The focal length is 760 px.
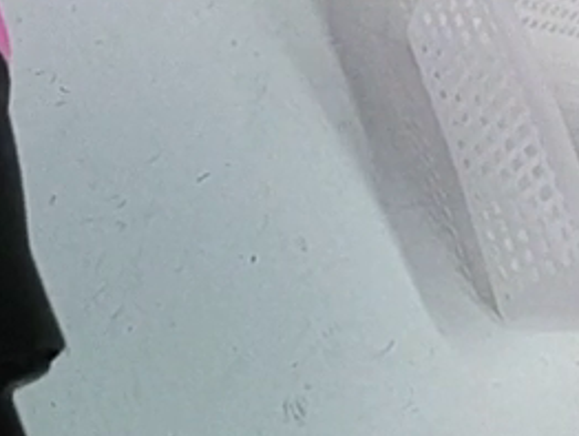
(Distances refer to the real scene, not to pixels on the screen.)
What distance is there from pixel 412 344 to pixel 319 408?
0.064 metres

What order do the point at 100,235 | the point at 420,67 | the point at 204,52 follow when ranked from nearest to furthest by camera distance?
the point at 100,235 → the point at 204,52 → the point at 420,67

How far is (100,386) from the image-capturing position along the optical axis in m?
0.282

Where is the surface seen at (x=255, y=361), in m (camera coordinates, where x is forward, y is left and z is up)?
(0.318, 0.014, -0.061)

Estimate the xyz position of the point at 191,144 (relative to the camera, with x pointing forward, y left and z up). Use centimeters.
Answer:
(34.7, 4.5, 3.4)

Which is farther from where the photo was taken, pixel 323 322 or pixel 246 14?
pixel 246 14

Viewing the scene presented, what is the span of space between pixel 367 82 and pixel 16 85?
0.192 m

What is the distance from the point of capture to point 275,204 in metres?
0.355

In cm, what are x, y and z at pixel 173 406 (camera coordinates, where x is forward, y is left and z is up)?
(29.3, 4.6, -7.5)

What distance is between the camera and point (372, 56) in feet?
1.409

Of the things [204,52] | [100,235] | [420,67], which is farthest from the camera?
[420,67]

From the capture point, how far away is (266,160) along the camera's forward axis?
36.3cm

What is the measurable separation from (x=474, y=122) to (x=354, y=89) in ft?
0.226

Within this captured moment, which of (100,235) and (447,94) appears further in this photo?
(447,94)

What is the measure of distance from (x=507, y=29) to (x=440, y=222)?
0.116 m

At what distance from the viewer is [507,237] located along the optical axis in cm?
37.1

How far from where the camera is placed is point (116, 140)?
1.081ft

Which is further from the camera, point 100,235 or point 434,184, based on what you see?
point 434,184

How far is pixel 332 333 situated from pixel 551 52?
29.6 cm

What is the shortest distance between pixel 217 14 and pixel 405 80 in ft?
0.381

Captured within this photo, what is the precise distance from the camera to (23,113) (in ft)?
1.030

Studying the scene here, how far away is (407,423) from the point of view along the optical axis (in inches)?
13.50

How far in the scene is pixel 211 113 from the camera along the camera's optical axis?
360 millimetres
